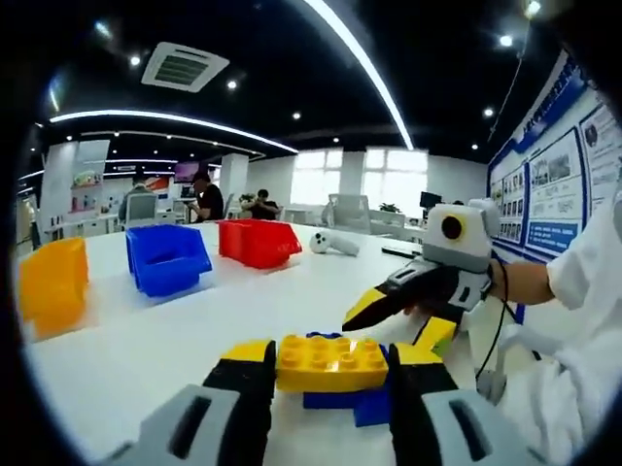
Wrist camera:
Find the depth of the blue block at x=362, y=405. Reply in plain English.
Answer:
It's 9.2 cm away.
Which sits in front relative to the camera, point x=436, y=267 or the red bin at x=257, y=241? Reply in plain English.
Answer:
The nearer one is point x=436, y=267.
Which is closer to the camera if you compare the yellow block at x=332, y=364 and the white tabletop at x=174, y=331? Reply in plain English.
Answer:
It's the yellow block.
